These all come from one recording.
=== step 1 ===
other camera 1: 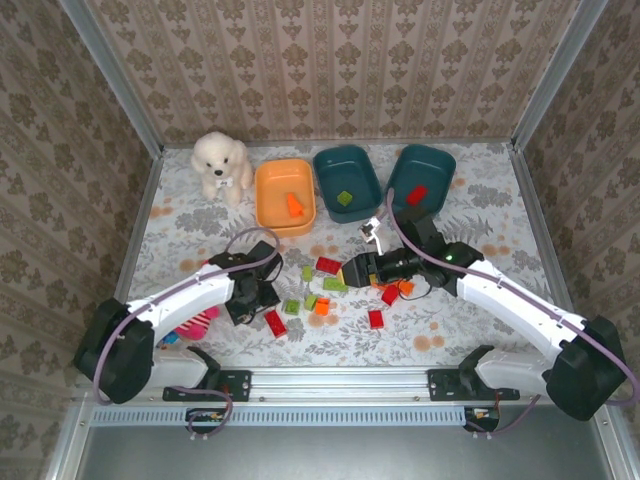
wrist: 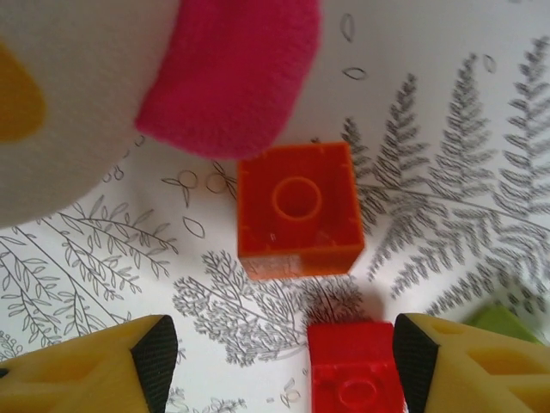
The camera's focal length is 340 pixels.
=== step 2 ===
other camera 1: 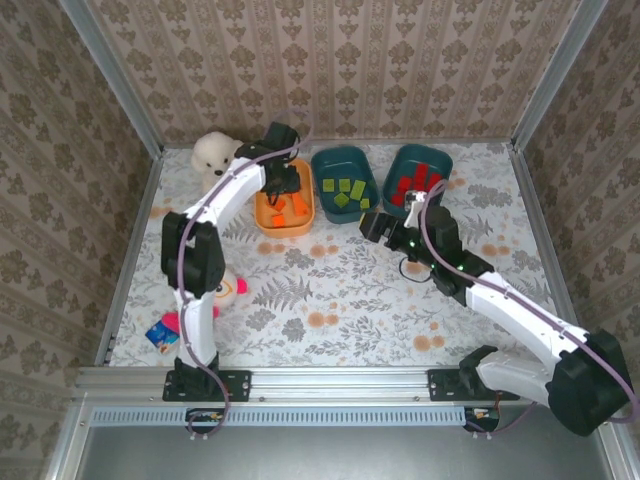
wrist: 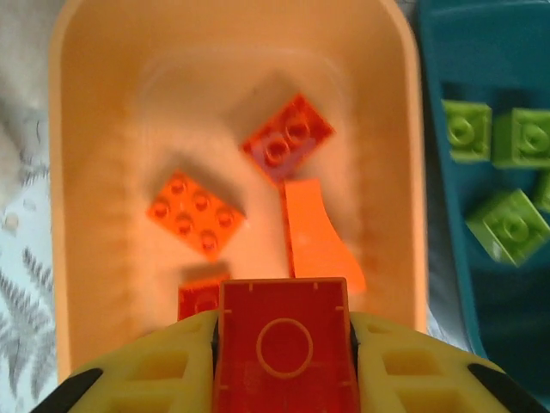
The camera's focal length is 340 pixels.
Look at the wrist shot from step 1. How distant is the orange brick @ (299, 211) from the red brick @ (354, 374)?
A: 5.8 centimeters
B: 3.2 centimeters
A
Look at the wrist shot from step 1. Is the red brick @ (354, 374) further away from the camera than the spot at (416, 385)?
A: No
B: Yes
B
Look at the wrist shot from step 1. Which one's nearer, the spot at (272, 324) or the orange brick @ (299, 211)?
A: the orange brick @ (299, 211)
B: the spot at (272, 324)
A
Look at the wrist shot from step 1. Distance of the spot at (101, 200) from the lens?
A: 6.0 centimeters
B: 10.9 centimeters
B
